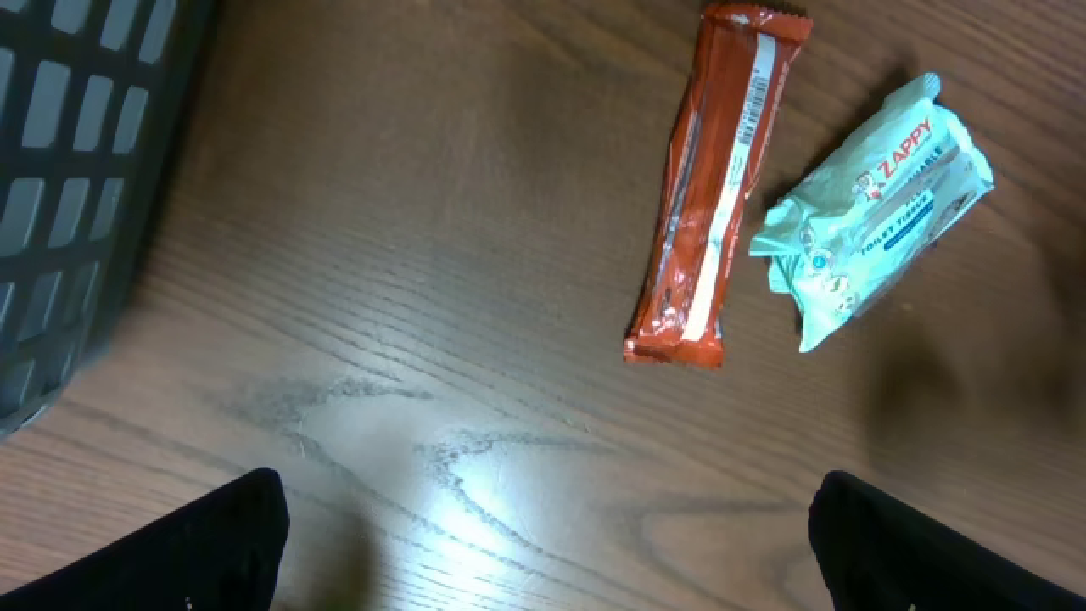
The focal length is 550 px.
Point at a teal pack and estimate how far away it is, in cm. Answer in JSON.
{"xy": [903, 179], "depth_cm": 25.3}
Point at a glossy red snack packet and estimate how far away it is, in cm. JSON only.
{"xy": [752, 36], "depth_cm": 25.3}
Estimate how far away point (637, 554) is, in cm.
31.8
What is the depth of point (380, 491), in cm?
29.9
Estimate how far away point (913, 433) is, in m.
0.318
